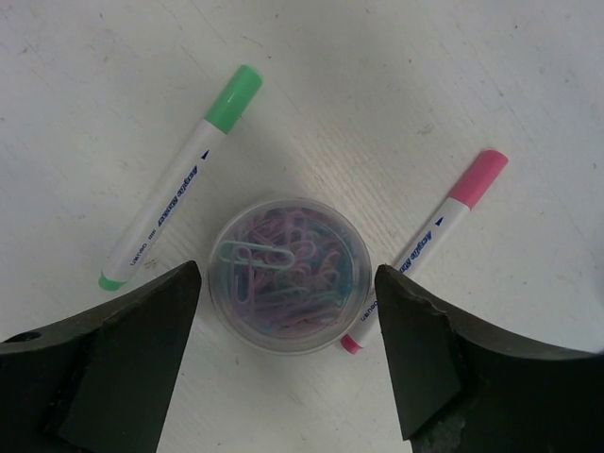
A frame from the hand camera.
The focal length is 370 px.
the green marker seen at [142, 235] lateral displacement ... 7 centimeters to the left
